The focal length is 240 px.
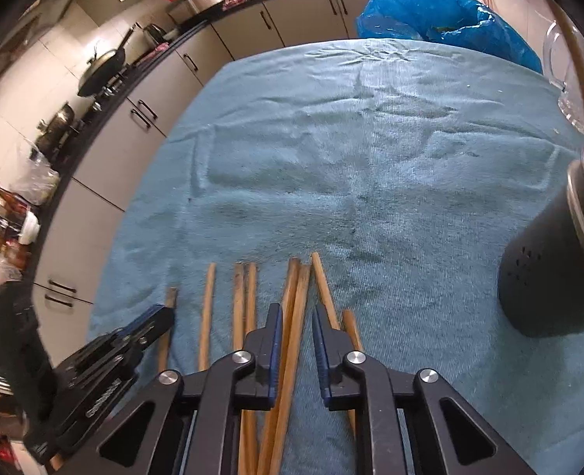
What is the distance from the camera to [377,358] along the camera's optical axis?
0.121 meters

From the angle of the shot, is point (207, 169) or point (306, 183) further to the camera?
point (207, 169)

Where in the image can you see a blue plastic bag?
[434,14]

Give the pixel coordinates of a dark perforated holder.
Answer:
(548, 275)

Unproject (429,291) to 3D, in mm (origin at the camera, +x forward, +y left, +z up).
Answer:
(126, -84, -32)

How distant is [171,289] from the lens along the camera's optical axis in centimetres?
19.2

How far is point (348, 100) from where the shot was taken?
0.216m

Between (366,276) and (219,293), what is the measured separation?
0.353ft

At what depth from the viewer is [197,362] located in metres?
0.156

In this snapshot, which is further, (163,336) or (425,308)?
(163,336)

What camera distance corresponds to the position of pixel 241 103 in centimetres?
28.1

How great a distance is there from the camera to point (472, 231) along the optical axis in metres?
0.129

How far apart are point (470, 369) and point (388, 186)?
0.453 ft

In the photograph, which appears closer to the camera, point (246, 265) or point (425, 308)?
point (425, 308)

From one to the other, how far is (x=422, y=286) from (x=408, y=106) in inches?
6.81

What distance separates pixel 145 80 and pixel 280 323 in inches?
45.16

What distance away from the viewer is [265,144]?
22.5 cm

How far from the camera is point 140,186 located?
0.286 meters

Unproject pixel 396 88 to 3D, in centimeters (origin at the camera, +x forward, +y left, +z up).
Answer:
(20.4, -11.2, 16.3)
